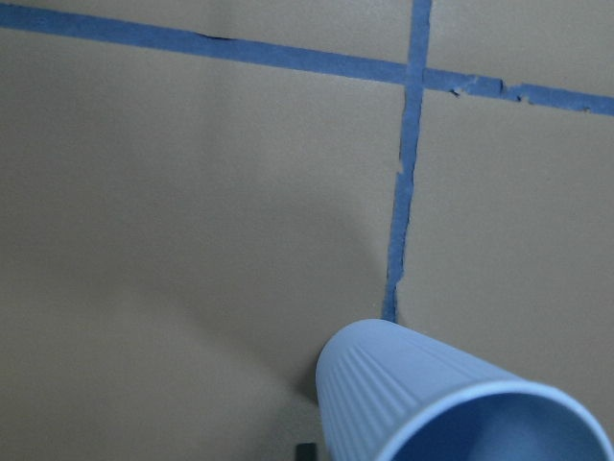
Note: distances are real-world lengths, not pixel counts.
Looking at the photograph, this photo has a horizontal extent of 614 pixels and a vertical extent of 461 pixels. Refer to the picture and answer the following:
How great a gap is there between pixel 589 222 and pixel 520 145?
60mm

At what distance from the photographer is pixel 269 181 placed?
0.208 metres

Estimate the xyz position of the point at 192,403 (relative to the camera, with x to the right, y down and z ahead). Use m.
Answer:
(-0.054, 0.080, 0.210)

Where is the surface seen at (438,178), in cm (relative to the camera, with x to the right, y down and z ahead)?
(6.6, -2.8, 22.4)

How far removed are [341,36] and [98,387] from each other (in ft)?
0.642

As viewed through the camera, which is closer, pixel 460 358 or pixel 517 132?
pixel 460 358

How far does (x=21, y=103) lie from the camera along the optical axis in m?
0.186

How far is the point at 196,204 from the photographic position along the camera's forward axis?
20.3 cm

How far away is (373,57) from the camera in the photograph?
213 mm

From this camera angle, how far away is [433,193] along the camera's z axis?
224 millimetres

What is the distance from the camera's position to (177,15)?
194 millimetres

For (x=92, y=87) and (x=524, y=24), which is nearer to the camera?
(x=92, y=87)

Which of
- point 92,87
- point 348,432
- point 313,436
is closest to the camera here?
point 348,432

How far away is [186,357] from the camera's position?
0.208 m

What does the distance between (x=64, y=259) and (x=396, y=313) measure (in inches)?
6.18

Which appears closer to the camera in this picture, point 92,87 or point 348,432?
point 348,432

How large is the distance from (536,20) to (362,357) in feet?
0.628

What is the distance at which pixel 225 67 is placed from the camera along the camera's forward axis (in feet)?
0.655

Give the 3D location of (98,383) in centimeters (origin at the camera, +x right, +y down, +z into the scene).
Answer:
(-9.4, 6.8, 20.1)

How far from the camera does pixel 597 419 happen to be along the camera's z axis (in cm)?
25.6

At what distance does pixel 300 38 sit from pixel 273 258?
102mm

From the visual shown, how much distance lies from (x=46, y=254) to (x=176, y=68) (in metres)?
0.098

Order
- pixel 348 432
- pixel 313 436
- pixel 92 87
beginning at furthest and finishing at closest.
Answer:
pixel 313 436 → pixel 92 87 → pixel 348 432
